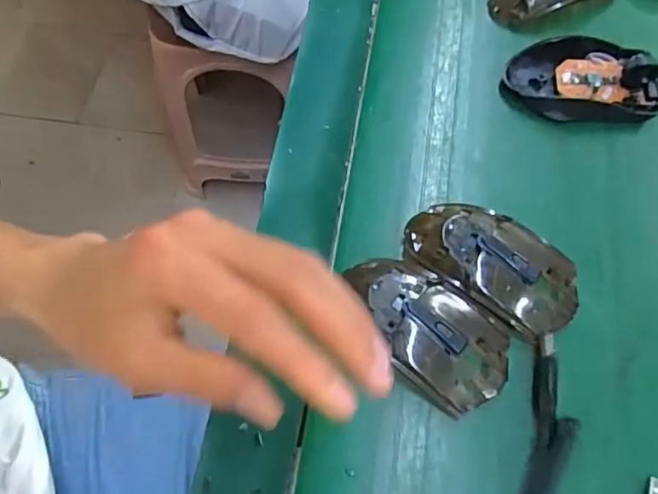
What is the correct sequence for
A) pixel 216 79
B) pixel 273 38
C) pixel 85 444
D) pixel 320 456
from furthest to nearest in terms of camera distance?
pixel 216 79
pixel 273 38
pixel 85 444
pixel 320 456

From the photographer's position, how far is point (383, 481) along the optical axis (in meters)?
0.297

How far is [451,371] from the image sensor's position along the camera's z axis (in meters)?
0.297

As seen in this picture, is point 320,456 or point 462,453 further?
point 320,456

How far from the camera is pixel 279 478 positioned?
29.3 centimetres

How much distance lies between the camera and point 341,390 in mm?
196

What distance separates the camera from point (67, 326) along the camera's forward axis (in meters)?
0.228

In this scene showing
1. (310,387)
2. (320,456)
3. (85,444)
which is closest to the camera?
(310,387)

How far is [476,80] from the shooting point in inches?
16.05

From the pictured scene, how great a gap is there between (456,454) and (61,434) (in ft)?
1.041

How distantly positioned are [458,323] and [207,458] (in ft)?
0.524

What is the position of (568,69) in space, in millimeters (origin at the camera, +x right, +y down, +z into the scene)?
(177, -131, 397)

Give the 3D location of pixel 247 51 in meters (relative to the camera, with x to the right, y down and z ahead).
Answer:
(-0.124, -0.299, 0.822)

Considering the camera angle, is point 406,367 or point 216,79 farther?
point 216,79

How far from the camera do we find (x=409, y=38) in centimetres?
44.8

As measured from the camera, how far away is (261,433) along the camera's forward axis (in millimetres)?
301

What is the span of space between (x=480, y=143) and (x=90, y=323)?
28.3cm

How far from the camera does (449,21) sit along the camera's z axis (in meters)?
0.444

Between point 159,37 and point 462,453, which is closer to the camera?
point 462,453

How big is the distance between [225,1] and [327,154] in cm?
47.5

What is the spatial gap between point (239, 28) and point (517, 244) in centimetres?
60.6

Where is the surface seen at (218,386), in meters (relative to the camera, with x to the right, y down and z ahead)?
(-0.042, 0.053, 0.206)

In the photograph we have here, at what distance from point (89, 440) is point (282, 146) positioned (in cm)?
28.0
